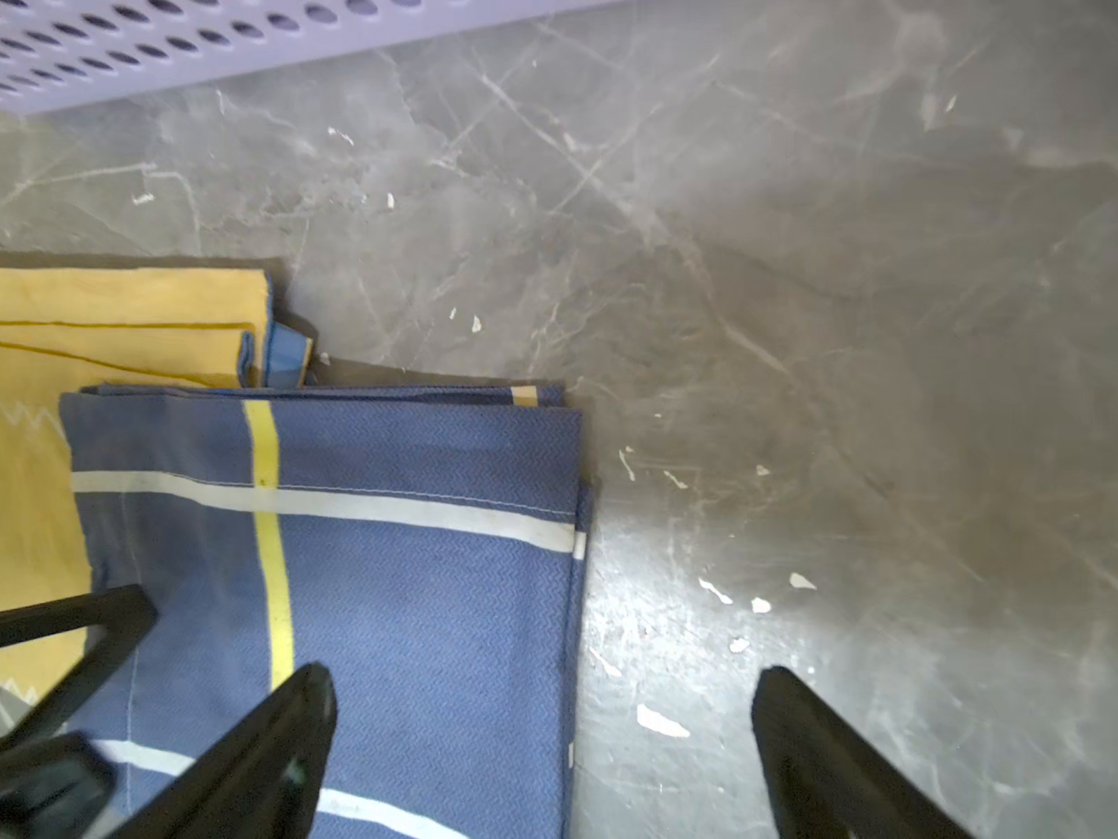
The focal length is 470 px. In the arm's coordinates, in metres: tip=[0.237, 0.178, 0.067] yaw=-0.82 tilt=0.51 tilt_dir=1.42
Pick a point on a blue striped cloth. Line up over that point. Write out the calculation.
Blue striped cloth: pixel (355, 528)
Spot straight below the gripper: (599, 572)
Gap right in the picture ≈ -0.085 m
Gap up in the picture ≈ 0.008 m
Picture right, in the arm's axes = (cos(yaw), sin(yaw)) = (cos(-0.82), sin(-0.82)) = (0.682, -0.731)
Picture up, in the arm's axes = (-sin(yaw), cos(yaw)) = (0.731, 0.682)
Move = gap right × picture right + gap up × picture up = -0.085 × (0.682, -0.731) + 0.008 × (0.731, 0.682) = (-0.052, 0.068) m
New position = tip + move = (0.237, 0.178) + (-0.052, 0.068) = (0.185, 0.246) m
Distance to move = √((-0.052)² + 0.068²) = 0.086 m
Already lined up (within 0.02 m)? 0.086 ≥ 0.02, so no
